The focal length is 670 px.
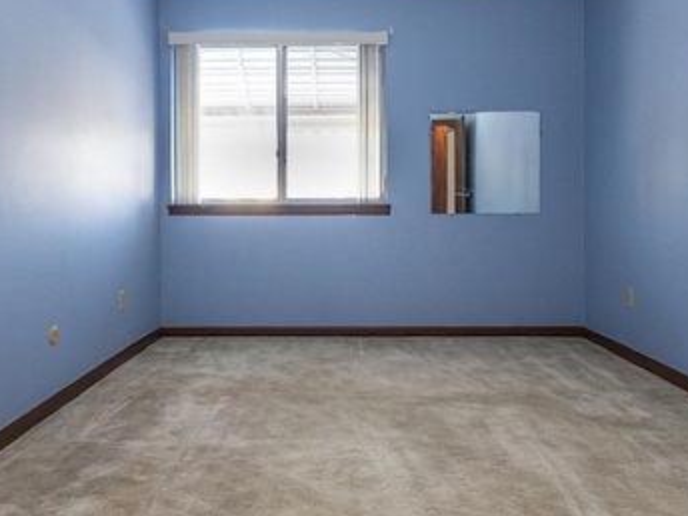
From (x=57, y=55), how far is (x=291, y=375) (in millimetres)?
2277

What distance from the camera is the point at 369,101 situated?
5423mm

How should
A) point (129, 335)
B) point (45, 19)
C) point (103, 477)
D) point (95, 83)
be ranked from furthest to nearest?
point (129, 335), point (95, 83), point (45, 19), point (103, 477)

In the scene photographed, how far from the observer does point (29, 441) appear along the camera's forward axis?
2980mm

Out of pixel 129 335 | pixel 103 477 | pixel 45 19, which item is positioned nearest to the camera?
pixel 103 477

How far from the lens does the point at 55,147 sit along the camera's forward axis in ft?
11.1

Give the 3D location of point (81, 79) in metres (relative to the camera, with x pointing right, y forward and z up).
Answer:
(-1.49, 3.71, 1.02)

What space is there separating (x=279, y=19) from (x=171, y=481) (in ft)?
13.1

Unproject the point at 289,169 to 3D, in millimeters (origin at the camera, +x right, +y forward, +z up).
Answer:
(-462, 5543, 750)

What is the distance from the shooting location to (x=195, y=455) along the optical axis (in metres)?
2.79

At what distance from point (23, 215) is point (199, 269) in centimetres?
251

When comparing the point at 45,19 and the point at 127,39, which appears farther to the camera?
the point at 127,39

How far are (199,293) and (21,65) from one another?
282 cm

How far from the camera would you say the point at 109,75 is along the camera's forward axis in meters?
4.17

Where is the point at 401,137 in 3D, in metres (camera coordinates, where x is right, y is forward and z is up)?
(0.47, 5.49, 1.01)

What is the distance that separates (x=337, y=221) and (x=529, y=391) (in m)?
2.24

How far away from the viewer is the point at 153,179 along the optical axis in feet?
17.1

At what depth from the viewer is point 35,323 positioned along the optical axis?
126 inches

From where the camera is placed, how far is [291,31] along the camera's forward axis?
5.36 m

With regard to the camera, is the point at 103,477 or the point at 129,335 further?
the point at 129,335

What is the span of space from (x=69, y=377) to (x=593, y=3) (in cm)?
465

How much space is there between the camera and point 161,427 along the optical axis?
10.4 ft

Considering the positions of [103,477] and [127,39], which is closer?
[103,477]
